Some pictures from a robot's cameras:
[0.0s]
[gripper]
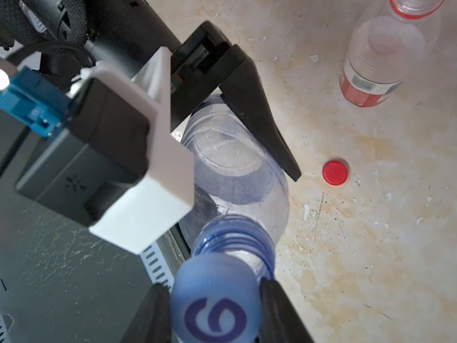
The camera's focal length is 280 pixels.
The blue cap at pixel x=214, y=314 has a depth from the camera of 9 centimetres.
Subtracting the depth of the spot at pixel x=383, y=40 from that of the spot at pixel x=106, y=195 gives -14 centimetres.
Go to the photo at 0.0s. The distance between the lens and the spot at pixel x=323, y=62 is 40 centimetres.
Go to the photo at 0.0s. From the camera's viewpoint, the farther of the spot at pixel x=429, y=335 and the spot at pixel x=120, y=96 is the spot at pixel x=429, y=335.
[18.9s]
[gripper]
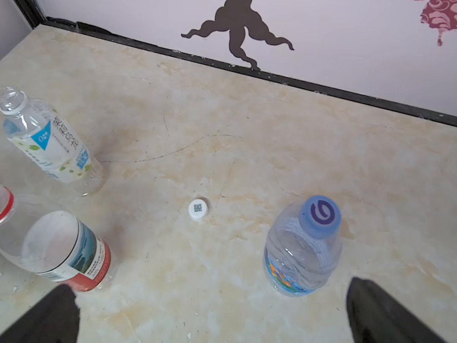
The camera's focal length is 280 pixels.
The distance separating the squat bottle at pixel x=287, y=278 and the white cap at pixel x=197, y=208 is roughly 17 centimetres.
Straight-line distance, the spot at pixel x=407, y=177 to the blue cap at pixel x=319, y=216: 31 centimetres.
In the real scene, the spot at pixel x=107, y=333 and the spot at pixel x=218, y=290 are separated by 15 centimetres, point to point.
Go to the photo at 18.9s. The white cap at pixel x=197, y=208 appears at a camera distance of 45 centimetres.
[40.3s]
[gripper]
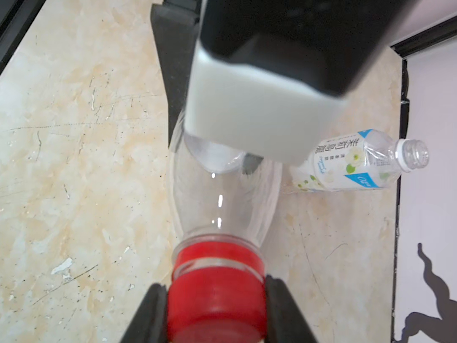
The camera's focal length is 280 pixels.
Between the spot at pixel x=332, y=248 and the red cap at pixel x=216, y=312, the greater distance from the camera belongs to the spot at pixel x=332, y=248.
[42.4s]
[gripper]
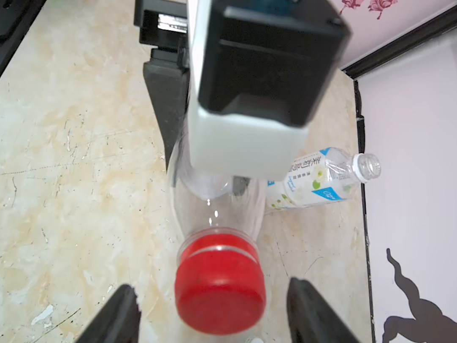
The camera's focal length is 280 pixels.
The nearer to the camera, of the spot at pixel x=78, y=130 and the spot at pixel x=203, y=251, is the spot at pixel x=203, y=251.
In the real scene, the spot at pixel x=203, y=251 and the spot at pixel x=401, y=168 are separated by 71 centimetres, point to point.
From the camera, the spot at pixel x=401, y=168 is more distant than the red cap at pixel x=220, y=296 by 59 centimetres.
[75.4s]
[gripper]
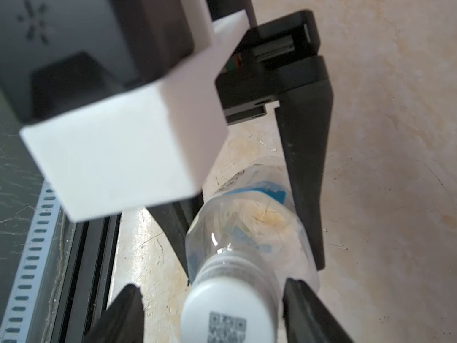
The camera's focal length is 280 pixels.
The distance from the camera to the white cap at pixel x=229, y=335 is 9 centimetres.
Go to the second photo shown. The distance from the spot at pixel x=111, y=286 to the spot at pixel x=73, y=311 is 35 centimetres.
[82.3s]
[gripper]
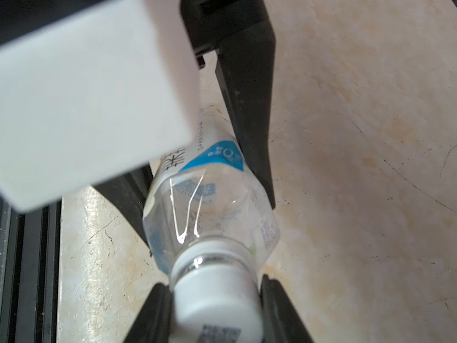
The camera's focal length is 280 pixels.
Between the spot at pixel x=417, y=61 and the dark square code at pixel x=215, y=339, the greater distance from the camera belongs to the spot at pixel x=417, y=61.
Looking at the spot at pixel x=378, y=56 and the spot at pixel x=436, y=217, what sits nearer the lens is the spot at pixel x=436, y=217.
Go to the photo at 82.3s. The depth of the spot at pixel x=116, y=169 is 4 centimetres.
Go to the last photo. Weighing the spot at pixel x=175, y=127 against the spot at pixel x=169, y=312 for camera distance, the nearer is the spot at pixel x=175, y=127.
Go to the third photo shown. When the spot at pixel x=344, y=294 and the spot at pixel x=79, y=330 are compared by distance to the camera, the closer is the spot at pixel x=79, y=330.
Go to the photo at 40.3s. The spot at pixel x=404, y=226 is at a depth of 65 centimetres.
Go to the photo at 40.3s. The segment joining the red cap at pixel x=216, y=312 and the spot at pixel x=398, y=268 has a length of 67 centimetres.
